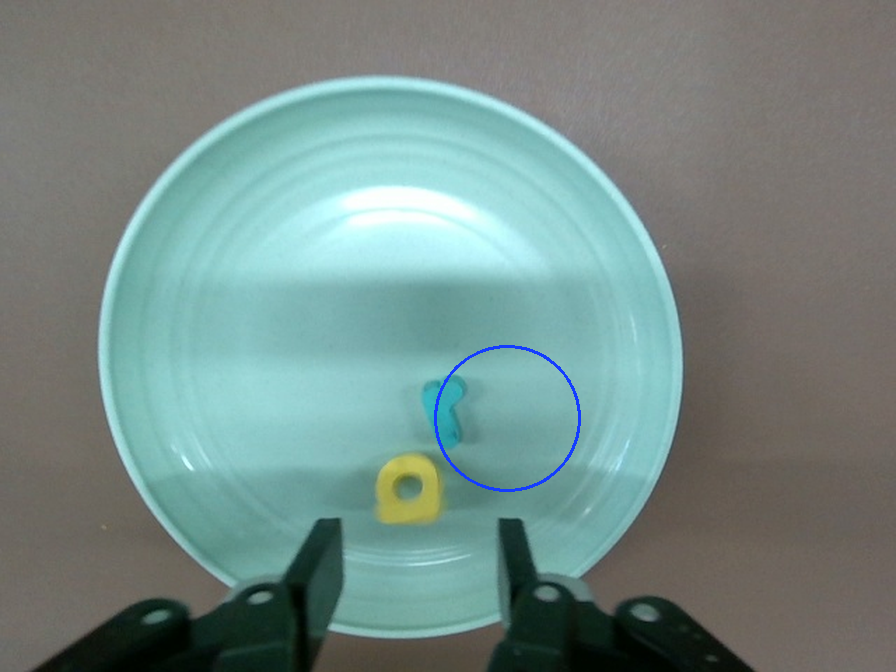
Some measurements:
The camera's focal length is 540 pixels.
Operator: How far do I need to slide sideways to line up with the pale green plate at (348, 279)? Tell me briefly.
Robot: Maybe 3 cm left.
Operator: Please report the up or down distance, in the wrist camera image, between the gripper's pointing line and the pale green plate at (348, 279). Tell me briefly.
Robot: Approximately 8 cm up.
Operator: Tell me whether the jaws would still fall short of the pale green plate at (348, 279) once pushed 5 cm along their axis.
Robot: no
